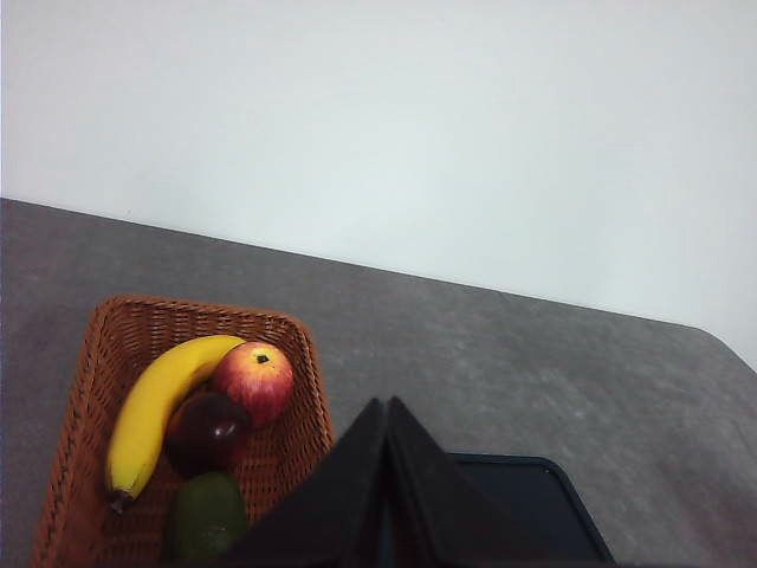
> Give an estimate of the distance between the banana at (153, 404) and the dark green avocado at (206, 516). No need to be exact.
11 centimetres
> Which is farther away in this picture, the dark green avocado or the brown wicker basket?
the brown wicker basket
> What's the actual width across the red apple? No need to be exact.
7 centimetres
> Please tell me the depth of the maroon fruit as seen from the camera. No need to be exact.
41 centimetres
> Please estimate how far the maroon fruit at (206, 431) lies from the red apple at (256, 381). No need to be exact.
6 centimetres
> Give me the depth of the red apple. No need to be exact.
45 centimetres
